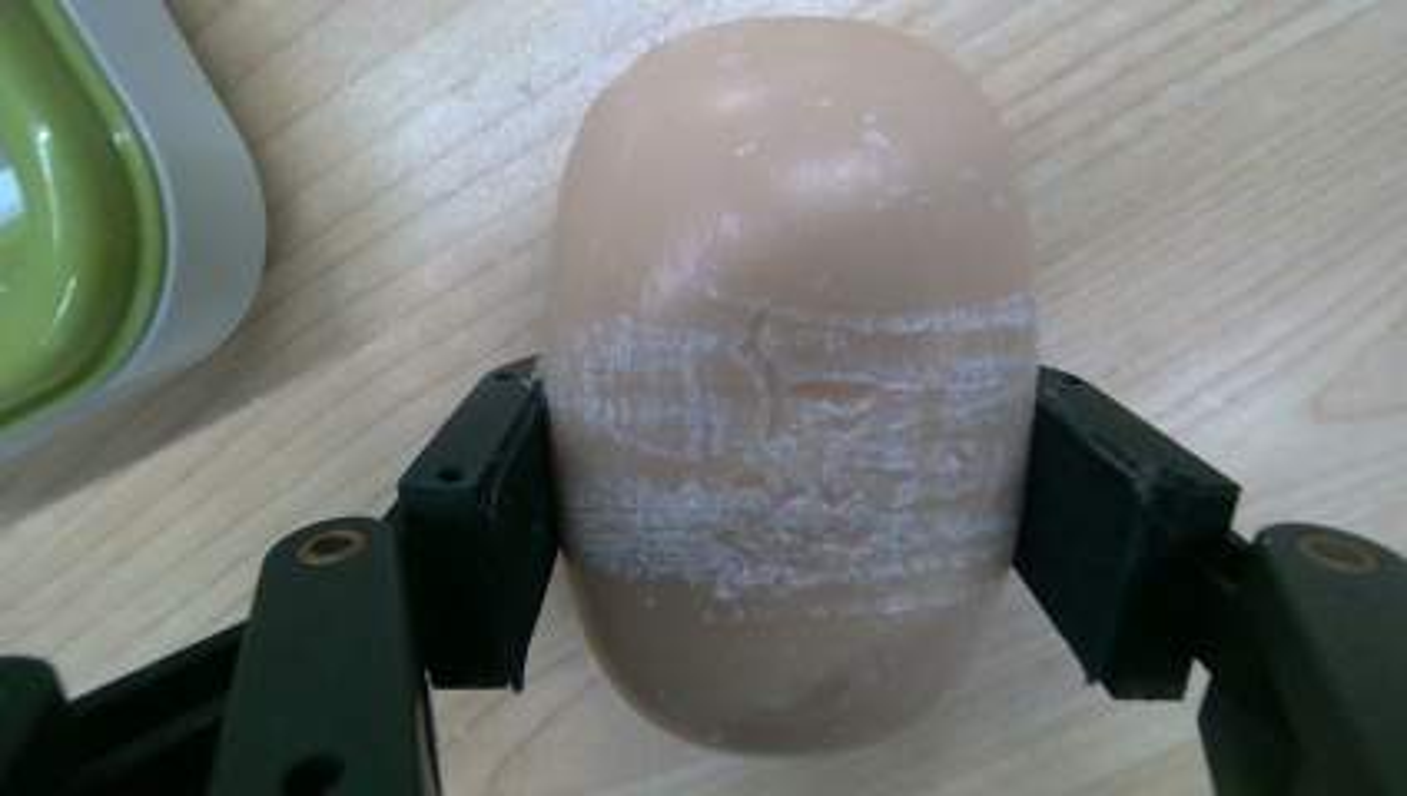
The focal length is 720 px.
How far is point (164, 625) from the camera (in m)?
0.119
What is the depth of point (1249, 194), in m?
0.101
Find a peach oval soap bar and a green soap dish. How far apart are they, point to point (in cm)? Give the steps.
Peach oval soap bar: at (788, 412), depth ≈ 6.8 cm
Green soap dish: at (68, 217), depth ≈ 7.0 cm
Offset across the image ≈ 7.2 cm
Depth offset = 7.0 - 6.8 = 0.2 cm
Total distance = √(offset across the image² + depth offset²) = √(7.2² + 0.2²) = 7.2 cm
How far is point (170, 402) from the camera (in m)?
0.109
